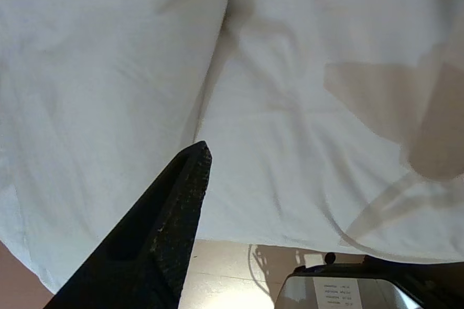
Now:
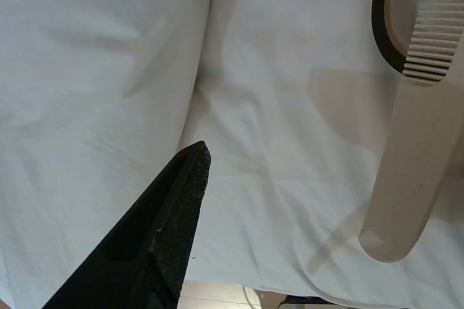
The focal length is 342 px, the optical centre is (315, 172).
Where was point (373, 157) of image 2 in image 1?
[422, 80]
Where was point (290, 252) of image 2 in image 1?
[319, 195]
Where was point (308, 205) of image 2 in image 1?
[343, 140]
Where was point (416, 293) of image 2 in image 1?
[456, 230]
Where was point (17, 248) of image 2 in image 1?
[33, 194]
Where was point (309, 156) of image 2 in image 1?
[348, 86]
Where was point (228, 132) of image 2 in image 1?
[258, 67]
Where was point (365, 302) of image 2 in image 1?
[395, 253]
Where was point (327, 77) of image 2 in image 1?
out of view
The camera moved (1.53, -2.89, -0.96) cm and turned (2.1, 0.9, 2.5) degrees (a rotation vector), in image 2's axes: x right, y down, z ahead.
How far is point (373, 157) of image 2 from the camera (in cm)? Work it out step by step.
Same point in image 1: (422, 80)
Lens distortion: small
Corrected for the turn = (422, 80) rotated by (-2.1, -0.9, -2.5) degrees = (411, 89)
Parallax in y = 89 - 157 = -68 px
Pixels from centre = 89 - 172 = -83 px
Depth = (focal length * move down - pixels from centre * move ahead) / parallax = (342 * (-2.89) - (-83) * (-0.96)) / (-68) = (-988.38 - 79.68) / (-68) = -1068.06 / (-68) = 15.7 cm
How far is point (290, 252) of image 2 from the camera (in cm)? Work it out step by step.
Same point in image 1: (319, 195)
Lens distortion: small
Corrected for the turn = (319, 195) rotated by (-2.1, -0.9, -2.5) degrees = (315, 208)
Parallax in y = 208 - 252 = -44 px
Pixels from centre = 208 - 172 = 36 px
Depth = (focal length * move down - pixels from centre * move ahead) / parallax = (342 * (-2.89) - 36 * (-0.96)) / (-44) = (-988.38 - (-34.56)) / (-44) = -953.82 / (-44) = 21.7 cm
